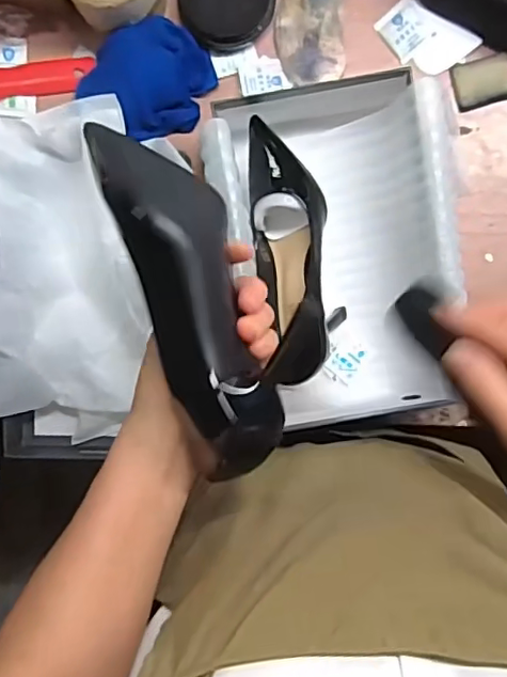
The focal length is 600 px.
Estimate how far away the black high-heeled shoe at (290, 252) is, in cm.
57.4
